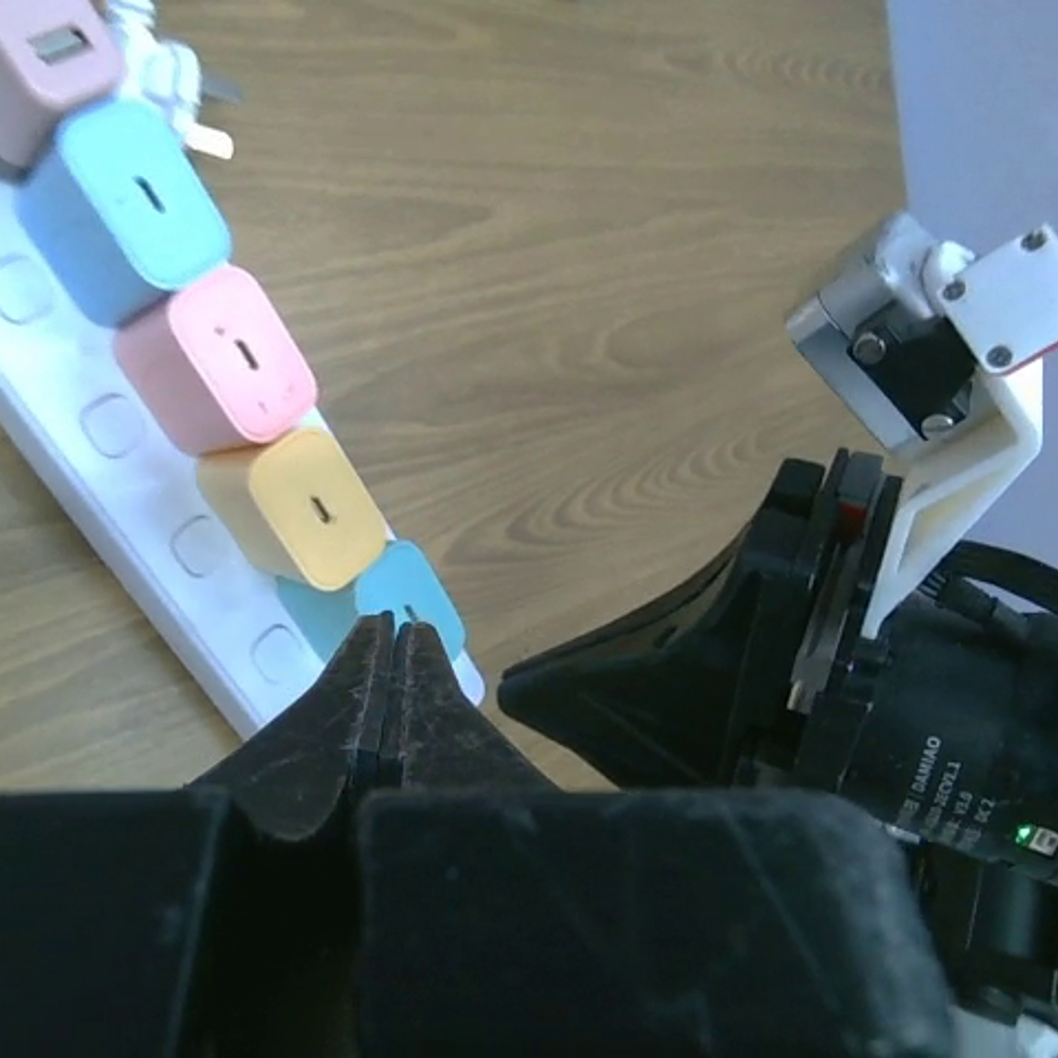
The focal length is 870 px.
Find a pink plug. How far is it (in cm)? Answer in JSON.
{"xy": [212, 358], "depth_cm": 21.0}
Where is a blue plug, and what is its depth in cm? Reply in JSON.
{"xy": [124, 221], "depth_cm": 19.6}
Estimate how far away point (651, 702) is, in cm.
23.4
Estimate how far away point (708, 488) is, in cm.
46.5
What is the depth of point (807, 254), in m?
0.53
